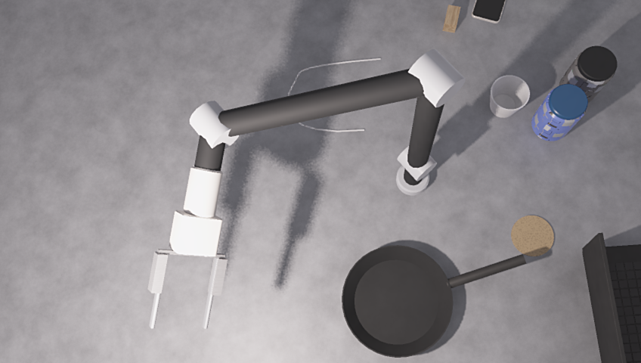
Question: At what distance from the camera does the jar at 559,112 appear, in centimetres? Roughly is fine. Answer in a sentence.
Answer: The jar at 559,112 sits 130 centimeters from the camera.

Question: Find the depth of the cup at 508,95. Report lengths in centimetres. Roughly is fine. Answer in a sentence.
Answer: The cup at 508,95 lies at roughly 147 centimeters from the camera.

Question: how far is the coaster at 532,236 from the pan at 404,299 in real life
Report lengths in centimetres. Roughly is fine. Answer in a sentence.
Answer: The actual distance between the pan at 404,299 and the coaster at 532,236 is close to 32 centimeters.

